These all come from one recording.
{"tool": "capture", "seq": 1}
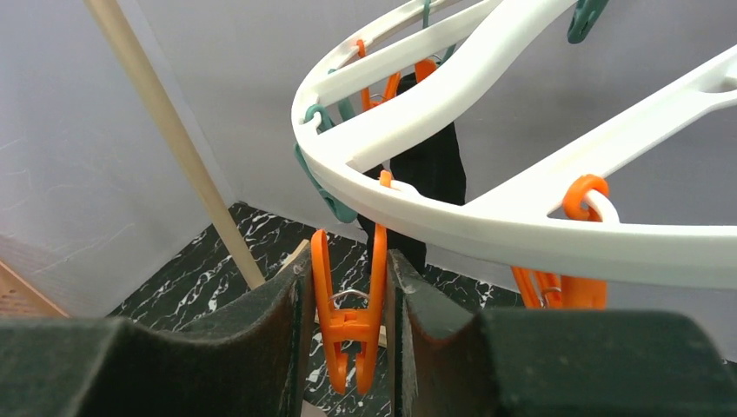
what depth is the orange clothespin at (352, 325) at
approx. 13.0 cm
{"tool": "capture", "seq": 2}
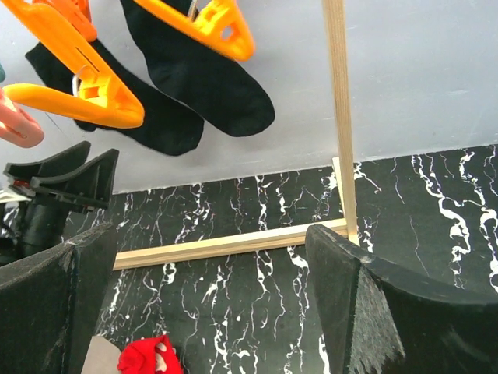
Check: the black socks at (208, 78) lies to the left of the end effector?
yes
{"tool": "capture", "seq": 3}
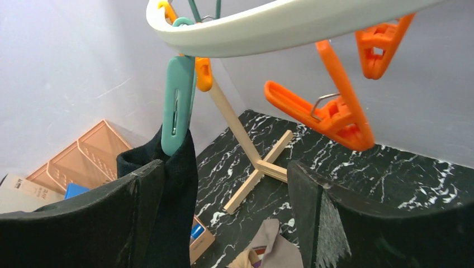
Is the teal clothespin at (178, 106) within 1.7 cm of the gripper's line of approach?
no
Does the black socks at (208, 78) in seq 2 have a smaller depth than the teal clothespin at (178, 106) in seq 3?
no
